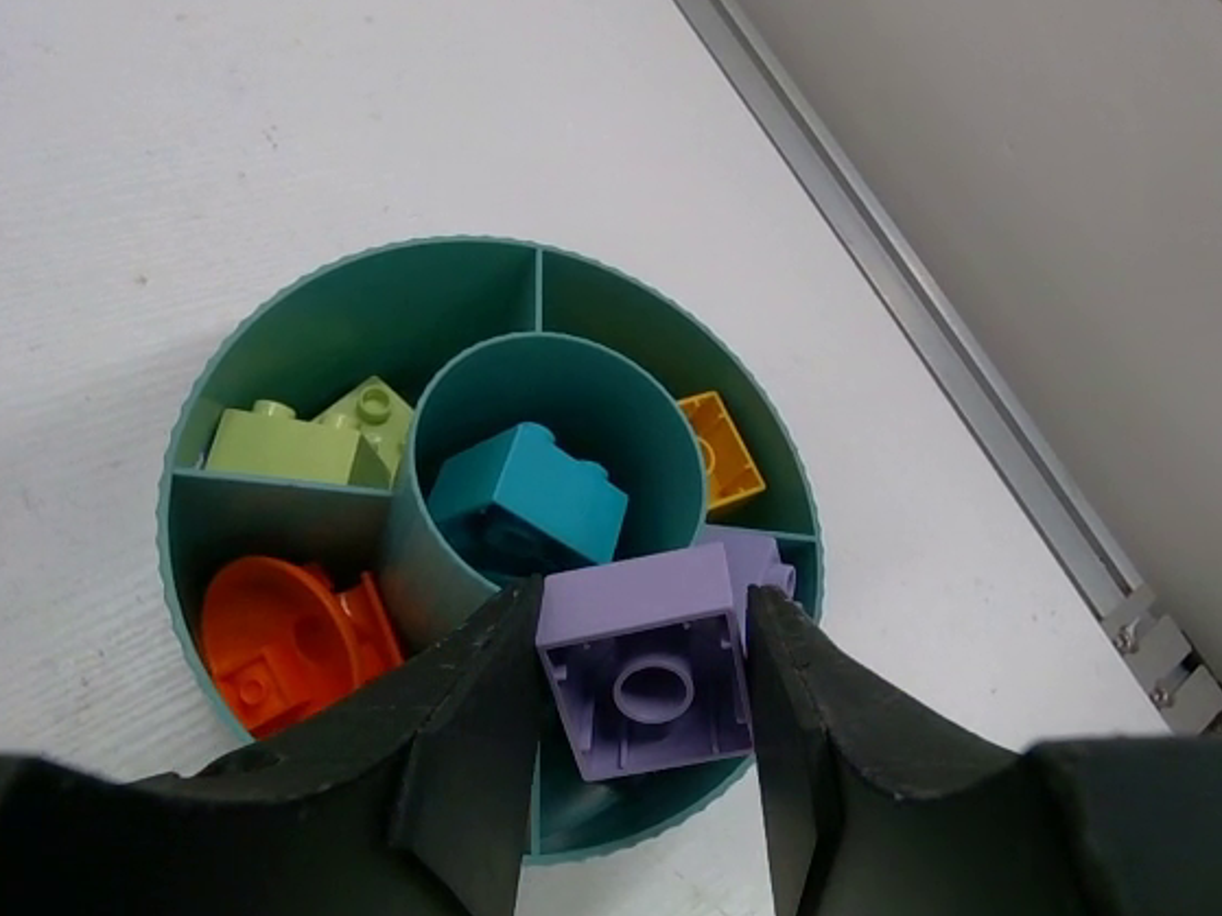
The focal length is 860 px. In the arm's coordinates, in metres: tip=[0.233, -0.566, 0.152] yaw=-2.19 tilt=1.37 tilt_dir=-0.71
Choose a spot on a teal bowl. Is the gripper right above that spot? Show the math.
Teal bowl: pixel (412, 311)
Where the gripper would land: (643, 601)
Gap right in the picture ~ -0.043 m
Gap up in the picture ~ 0.095 m
Picture right, in the arm's axes = (cos(yaw), sin(yaw)) = (cos(-2.19), sin(-2.19)) = (-0.580, -0.814)
Picture up, in the arm's axes = (-sin(yaw), cos(yaw)) = (0.814, -0.580)
Move = gap right * picture right + gap up * picture up = -0.043 * (-0.580, -0.814) + 0.095 * (0.814, -0.580) = (0.102, -0.020) m
New position = tip + move = (0.233, -0.566) + (0.102, -0.020) = (0.335, -0.586) m
Length of the move = sqrt(0.102**2 + (-0.020)**2) = 0.104 m
Lined up (within 0.02 m)? 0.104 >= 0.02, so no
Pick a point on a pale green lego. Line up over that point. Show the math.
Pale green lego: pixel (261, 440)
Where the gripper would land: (643, 601)
Gap right in the picture ~ -0.071 m
Gap up in the picture ~ 0.046 m
Picture right, in the arm's axes = (cos(yaw), sin(yaw)) = (cos(-2.19), sin(-2.19)) = (-0.580, -0.814)
Picture up, in the arm's axes = (-sin(yaw), cos(yaw)) = (0.814, -0.580)
Move = gap right * picture right + gap up * picture up = -0.071 * (-0.580, -0.814) + 0.046 * (0.814, -0.580) = (0.079, 0.031) m
New position = tip + move = (0.233, -0.566) + (0.079, 0.031) = (0.312, -0.535) m
Length of the move = sqrt(0.079**2 + 0.031**2) = 0.085 m
Lined up before the move (within 0.02 m)? 0.085 >= 0.02, so no
